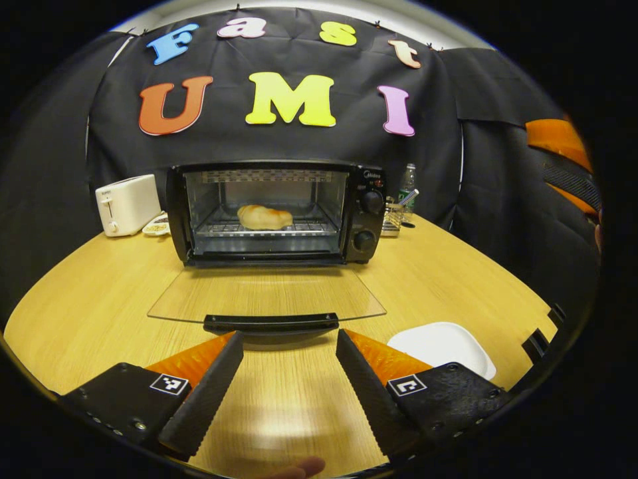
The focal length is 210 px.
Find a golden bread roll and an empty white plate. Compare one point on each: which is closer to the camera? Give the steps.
Golden bread roll: at (264, 217), depth ≈ 32.9 cm
Empty white plate: at (440, 346), depth ≈ 17.4 cm
Depths: 17.4 < 32.9
Answer: empty white plate
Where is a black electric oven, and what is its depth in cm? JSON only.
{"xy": [367, 213], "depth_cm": 30.6}
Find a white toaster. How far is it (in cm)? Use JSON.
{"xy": [126, 203], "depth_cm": 39.6}
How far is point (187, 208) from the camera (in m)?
0.287
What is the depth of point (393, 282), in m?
0.320
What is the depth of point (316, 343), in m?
0.209
